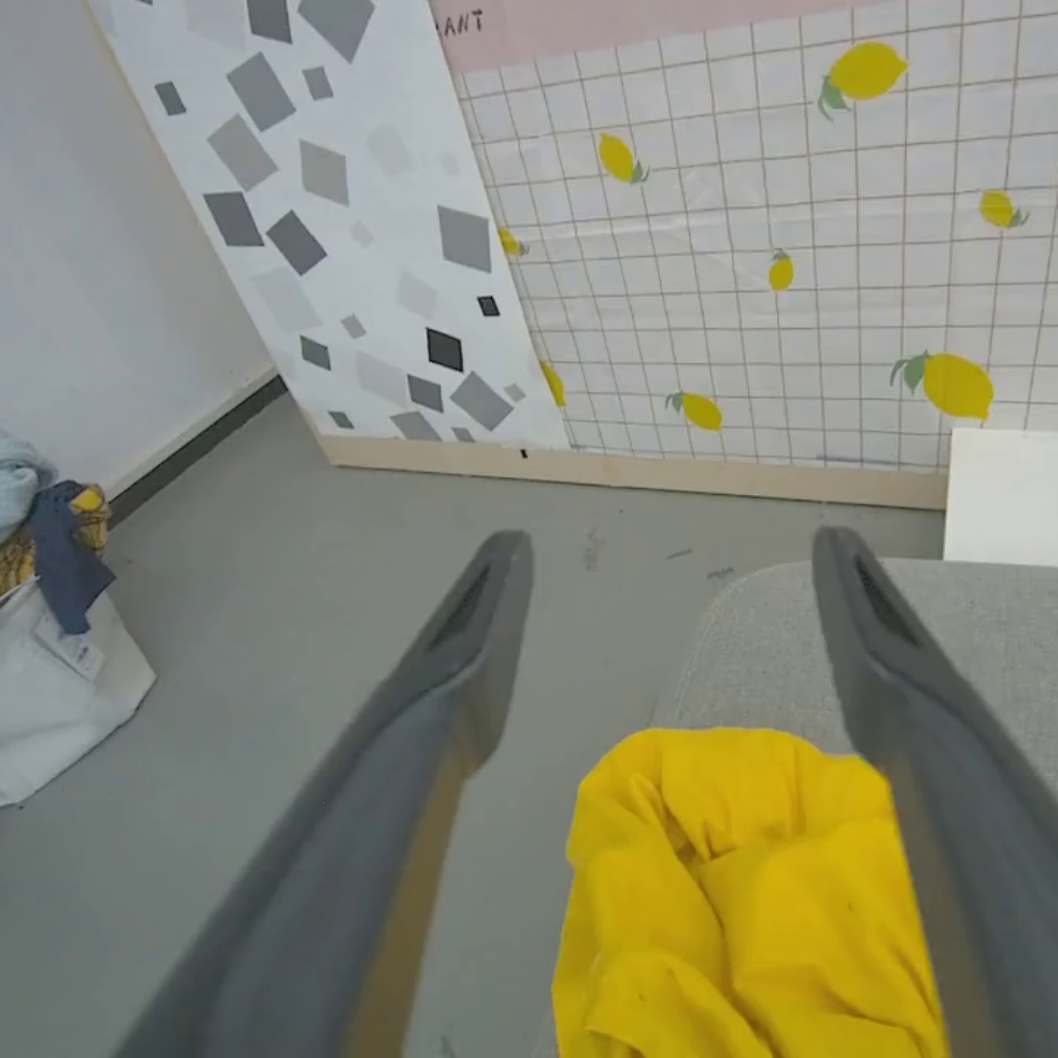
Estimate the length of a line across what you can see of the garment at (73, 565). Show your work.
Real size ~ 19.7 cm
Opposite edges: (60, 482), (84, 633)
Size in pixels = sqrt((84 - 60)**2 + (633 - 482)**2) = 153 px
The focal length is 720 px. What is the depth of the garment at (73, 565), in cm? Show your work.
Depth = focal length * real size / size in pixels = 720 * 19.7 / 153 = 92.7 cm
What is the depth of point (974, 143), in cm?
70.2
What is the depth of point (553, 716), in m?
0.875
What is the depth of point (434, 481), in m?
1.312
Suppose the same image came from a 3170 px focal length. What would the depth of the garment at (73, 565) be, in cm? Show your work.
Depth = focal length * real size / size in pixels = 3170 * 19.7 / 153 = 408.2 cm
